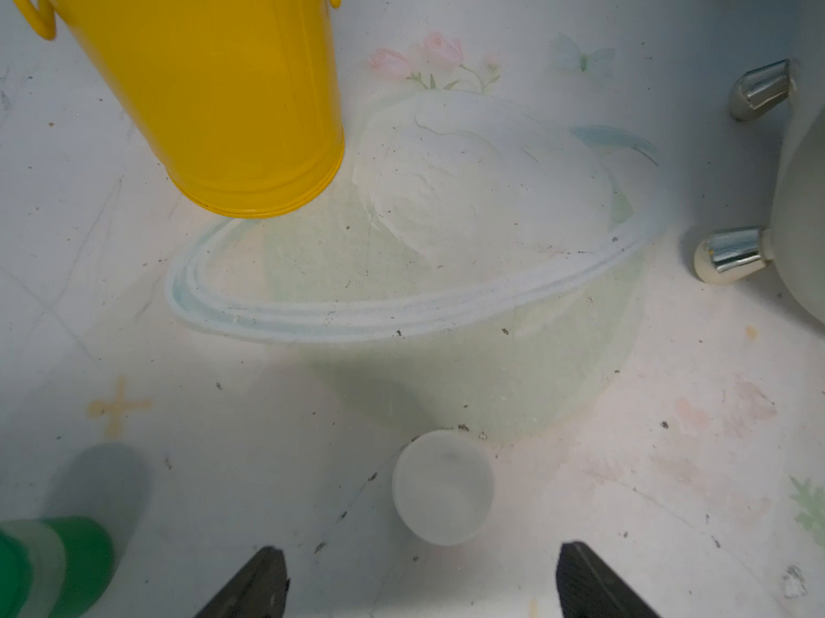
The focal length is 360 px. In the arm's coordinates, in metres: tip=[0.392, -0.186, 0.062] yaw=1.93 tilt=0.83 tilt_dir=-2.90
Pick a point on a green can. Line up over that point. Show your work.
Green can: at (2, 579)
Going straight down, the gripper lands at: (407, 529)
Offset right in the image ≈ -0.113 m
Offset up in the image ≈ -0.008 m
Image right, in the arm's axes = (cos(yaw), sin(yaw)) = (cos(1.93), sin(1.93)) = (-0.352, 0.936)
Image up, in the arm's axes = (-sin(yaw), cos(yaw)) = (-0.936, -0.352)
Move = offset right × image right + offset up × image up = -0.113 × (-0.352, 0.936) + (-0.008) × (-0.936, -0.352) = (0.047, -0.103) m
Goal = tip + move = (0.392, -0.186) + (0.047, -0.103) = (0.439, -0.289) m
Distance to move = √(0.047² + (-0.103)²) = 0.113 m
Lined up before moving (within 0.02 m)? 0.113 ≥ 0.02, so no
